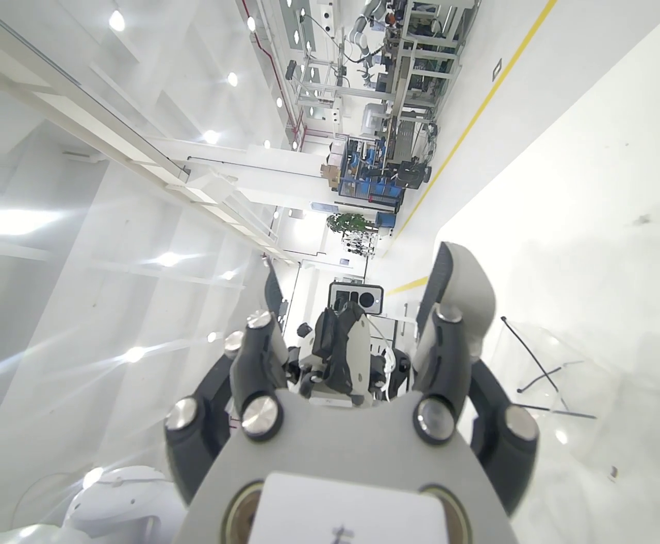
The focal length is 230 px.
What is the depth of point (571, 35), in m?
1.182
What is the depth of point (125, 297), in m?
4.076
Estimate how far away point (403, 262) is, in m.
4.207
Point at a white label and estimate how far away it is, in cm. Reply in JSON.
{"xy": [299, 509], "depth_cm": 4.5}
